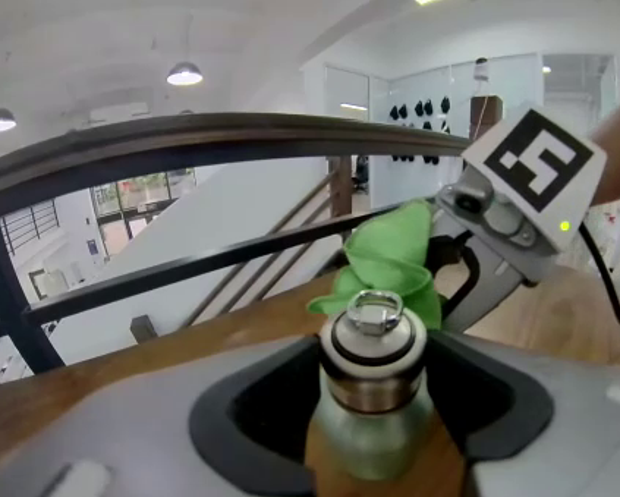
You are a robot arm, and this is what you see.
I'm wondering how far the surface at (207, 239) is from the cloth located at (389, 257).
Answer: 1.93 m
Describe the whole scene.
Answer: A gripper's dark jaws are around a pale green bottle with a metallic lid and a ring on top, and a green cloth sits just behind it. A second gripper-like device with a black-and-white square marker is at the right. Beyond a dark railing is a bright indoor space with white walls and hanging lamps.
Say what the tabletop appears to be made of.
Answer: Wood
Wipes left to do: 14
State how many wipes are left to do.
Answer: There are 14 wipes left to do.
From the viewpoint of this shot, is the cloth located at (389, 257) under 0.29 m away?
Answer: yes
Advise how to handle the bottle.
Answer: Grip it firmly and keep it upright.
